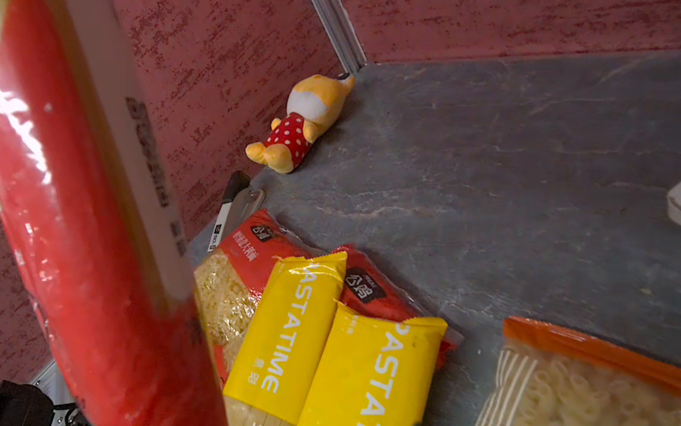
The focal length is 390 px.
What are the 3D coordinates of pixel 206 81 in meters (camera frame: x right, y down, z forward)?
(-0.250, -0.228, 0.687)

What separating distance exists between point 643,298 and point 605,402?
0.333 ft

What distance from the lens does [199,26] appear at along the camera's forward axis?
25.80 inches

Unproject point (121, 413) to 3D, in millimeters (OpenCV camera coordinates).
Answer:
(-44, 38, 69)

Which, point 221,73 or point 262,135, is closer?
point 221,73

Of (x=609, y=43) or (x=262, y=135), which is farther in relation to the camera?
(x=262, y=135)

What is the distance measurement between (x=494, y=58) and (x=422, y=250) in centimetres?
34.3

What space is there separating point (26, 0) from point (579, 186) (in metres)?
0.441

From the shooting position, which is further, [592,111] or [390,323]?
[592,111]

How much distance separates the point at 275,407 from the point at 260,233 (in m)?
0.232

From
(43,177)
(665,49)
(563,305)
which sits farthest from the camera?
(665,49)

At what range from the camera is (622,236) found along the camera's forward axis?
36.3 centimetres

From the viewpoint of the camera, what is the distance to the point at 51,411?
14.69 inches

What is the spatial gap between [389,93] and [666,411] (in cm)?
53.6

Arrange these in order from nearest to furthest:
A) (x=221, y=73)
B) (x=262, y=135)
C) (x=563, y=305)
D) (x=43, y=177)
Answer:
(x=43, y=177) → (x=563, y=305) → (x=221, y=73) → (x=262, y=135)

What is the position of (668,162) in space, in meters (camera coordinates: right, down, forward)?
(0.262, -0.038, 0.393)

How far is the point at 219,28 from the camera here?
26.74 inches

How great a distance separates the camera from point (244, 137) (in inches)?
30.08

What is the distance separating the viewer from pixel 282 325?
0.358 meters

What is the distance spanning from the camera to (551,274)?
36.5 cm

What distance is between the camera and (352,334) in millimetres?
325

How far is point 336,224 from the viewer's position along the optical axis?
528 mm

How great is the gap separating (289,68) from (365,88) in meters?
0.162
